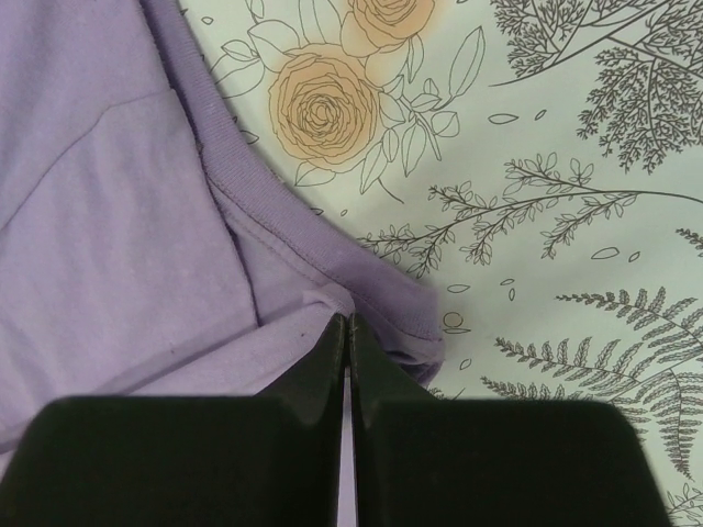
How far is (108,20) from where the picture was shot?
0.15 metres

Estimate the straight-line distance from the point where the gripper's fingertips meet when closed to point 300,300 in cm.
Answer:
3.3

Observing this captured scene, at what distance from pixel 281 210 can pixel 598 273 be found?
116 millimetres

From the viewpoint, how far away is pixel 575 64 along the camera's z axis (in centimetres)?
12.7

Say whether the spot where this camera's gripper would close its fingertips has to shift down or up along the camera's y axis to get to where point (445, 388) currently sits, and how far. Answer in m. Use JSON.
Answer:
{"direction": "down", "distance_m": 0.032}

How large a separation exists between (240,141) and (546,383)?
15.2 cm

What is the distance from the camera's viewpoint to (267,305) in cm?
17.9

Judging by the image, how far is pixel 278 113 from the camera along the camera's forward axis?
0.15 meters

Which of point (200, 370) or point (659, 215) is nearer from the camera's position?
point (659, 215)

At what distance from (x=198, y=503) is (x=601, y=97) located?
0.486ft

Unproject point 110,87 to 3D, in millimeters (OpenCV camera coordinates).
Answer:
(-88, -66, 156)

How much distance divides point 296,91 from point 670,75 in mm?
114

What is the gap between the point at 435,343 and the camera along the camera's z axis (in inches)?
6.71

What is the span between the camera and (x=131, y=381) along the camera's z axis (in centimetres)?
21.0

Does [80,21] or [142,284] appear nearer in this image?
[80,21]

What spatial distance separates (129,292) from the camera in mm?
190

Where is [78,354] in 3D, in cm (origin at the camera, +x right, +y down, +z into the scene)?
(-13.6, 4.3, 21.2)

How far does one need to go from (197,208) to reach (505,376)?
0.461 ft

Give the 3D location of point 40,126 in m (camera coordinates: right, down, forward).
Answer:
(-0.124, -0.056, 0.169)

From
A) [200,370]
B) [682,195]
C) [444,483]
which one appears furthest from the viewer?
[200,370]

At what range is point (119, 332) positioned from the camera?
7.86 inches

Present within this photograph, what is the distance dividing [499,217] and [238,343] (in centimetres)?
11.7

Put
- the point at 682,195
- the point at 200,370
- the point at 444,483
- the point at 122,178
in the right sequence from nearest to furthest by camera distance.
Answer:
the point at 444,483
the point at 682,195
the point at 122,178
the point at 200,370

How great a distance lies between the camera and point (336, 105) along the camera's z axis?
0.15 meters

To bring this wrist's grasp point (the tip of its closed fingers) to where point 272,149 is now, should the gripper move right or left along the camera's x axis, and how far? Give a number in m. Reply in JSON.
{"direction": "left", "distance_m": 0.027}

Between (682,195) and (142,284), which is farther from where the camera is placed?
(142,284)

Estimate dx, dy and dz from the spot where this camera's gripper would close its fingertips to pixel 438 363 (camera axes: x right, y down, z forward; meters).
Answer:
(0.037, 0.020, 0.027)
